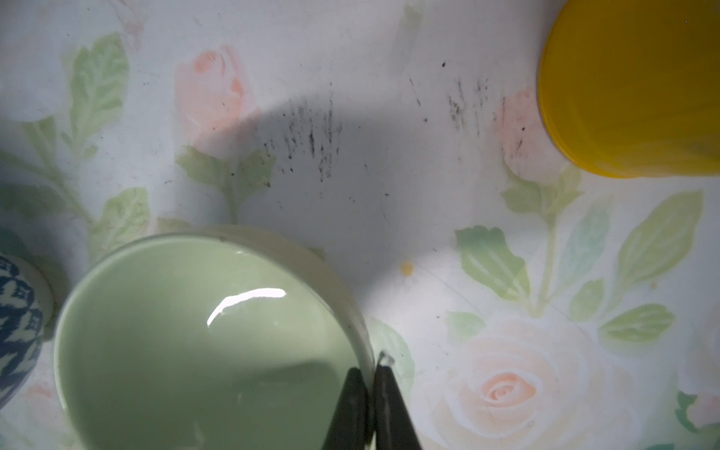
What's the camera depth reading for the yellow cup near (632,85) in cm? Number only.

8.2

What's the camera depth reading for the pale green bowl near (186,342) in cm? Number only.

11.7

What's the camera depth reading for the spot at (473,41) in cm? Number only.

12.0

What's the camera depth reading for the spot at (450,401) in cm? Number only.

15.7

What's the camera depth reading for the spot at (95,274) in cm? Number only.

8.2

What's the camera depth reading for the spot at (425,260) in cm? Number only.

14.1

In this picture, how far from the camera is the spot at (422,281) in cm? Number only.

14.3

